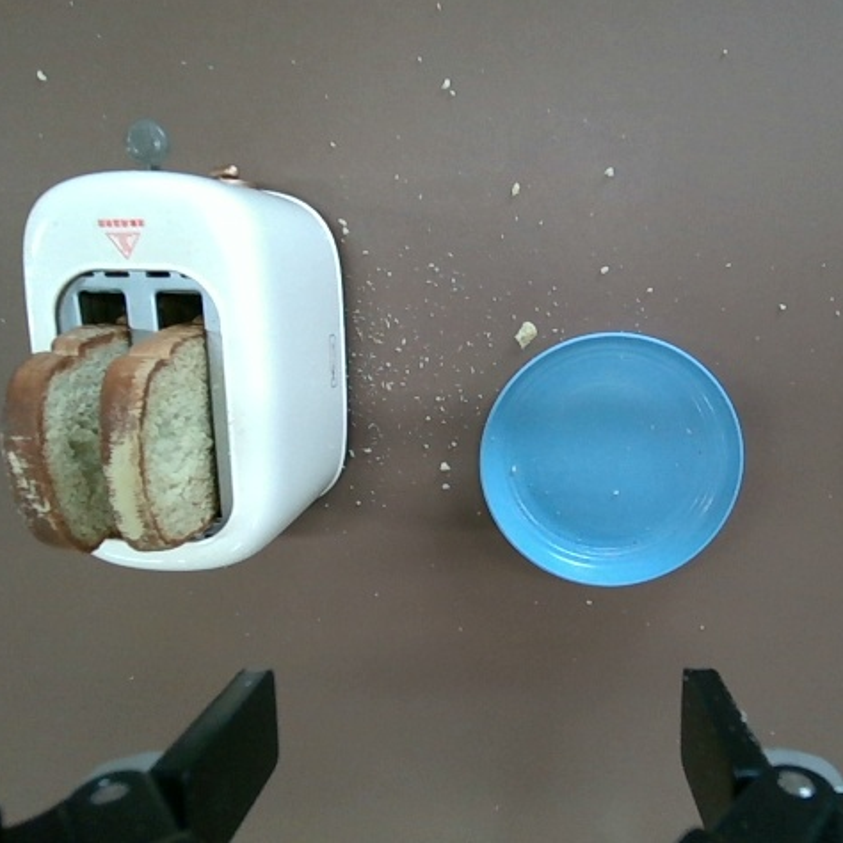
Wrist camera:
In the picture, is the blue plate at pixel (614, 456) further left or further right than the white toaster? Right.
Is the blue plate at pixel (614, 456) wider than 0.4 m across? Nope.
